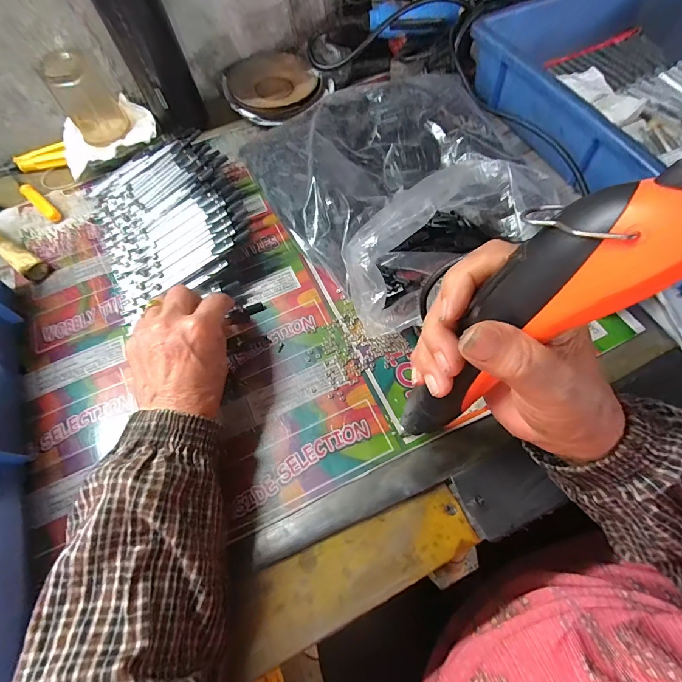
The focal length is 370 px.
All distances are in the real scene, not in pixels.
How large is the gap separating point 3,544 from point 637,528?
408 millimetres

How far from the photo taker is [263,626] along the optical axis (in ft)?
0.813

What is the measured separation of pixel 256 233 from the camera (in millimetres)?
408

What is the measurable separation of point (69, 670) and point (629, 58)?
2.694ft

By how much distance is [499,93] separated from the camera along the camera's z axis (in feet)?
1.462

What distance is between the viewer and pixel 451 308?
17.2 cm

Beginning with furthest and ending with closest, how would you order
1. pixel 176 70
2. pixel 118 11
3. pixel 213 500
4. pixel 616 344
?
pixel 176 70 > pixel 118 11 > pixel 616 344 > pixel 213 500

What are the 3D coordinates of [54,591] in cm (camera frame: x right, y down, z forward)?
(-15.1, 13.2, 19.3)

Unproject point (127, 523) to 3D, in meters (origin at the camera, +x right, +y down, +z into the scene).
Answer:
(-0.121, 0.103, 0.208)

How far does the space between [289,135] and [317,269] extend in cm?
15.2

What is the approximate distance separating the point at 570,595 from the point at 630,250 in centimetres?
30.8

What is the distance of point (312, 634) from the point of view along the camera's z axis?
24.4 cm

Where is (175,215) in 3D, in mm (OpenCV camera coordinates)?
(-171, -130, 380)

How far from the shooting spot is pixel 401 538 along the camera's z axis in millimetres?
267

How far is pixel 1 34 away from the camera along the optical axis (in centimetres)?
38.7

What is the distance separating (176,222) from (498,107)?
0.409m

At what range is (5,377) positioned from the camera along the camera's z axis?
12.68 inches

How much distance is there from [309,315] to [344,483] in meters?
0.157

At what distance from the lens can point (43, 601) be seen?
0.191 m

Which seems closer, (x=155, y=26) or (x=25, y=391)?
(x=25, y=391)

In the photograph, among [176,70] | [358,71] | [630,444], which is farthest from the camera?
[358,71]

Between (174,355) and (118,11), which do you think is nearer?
(174,355)

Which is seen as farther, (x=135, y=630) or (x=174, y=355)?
(x=174, y=355)
